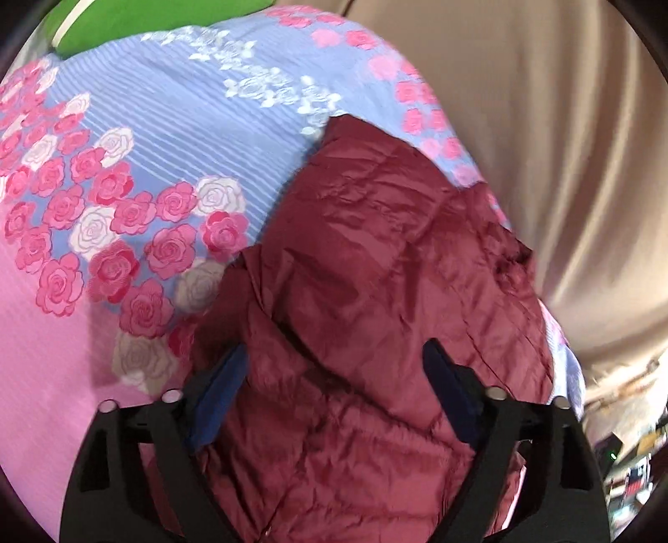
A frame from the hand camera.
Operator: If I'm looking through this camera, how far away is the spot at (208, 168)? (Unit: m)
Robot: 0.155 metres from the camera.
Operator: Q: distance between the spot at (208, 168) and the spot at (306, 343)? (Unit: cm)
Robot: 13.4 centimetres or so.
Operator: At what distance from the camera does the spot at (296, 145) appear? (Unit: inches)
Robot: Somewhere near 8.1 inches.
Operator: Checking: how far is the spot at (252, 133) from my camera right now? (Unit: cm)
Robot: Maybe 18.3 centimetres.
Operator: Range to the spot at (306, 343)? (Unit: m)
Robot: Maybe 0.134 metres.
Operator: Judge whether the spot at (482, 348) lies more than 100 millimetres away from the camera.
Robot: Yes
